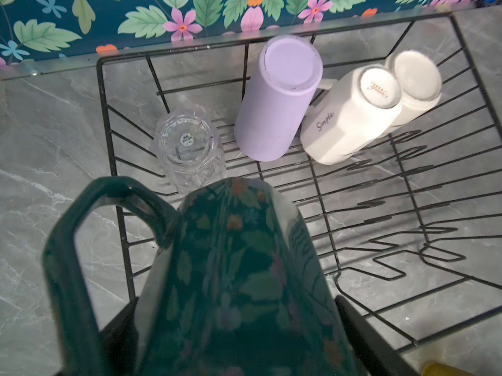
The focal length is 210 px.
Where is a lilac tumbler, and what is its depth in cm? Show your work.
Pixel: (281, 88)
Opposite edges: (247, 84), (305, 111)
Size in pixels = √((305 − 247)² + (111 − 84)²) = 64 px
True size ≈ 6.3 cm
Depth = focal length × true size / size in pixels = 210 × 6.3 / 64 = 20.7 cm
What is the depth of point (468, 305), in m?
0.336
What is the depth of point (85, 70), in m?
0.333
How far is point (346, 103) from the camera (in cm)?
21.8
